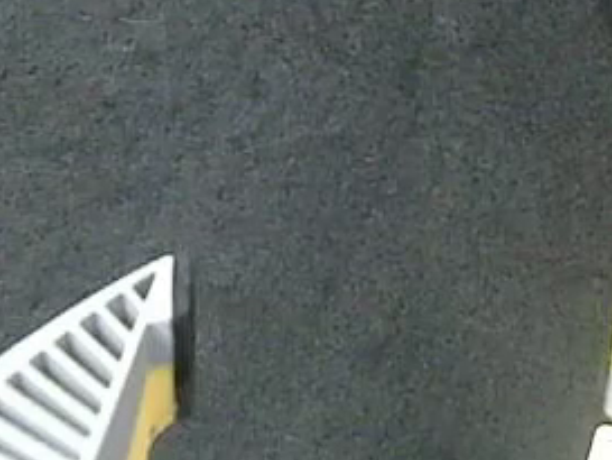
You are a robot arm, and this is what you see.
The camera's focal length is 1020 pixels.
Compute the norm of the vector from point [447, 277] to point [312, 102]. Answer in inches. Approximately 2.0 in
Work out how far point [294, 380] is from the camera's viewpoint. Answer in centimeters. Approximately 21.4 cm
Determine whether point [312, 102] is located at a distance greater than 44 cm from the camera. Nope
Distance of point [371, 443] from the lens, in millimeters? Approximately 212 mm
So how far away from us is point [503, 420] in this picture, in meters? Approximately 0.217 m
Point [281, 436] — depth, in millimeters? Approximately 211 mm
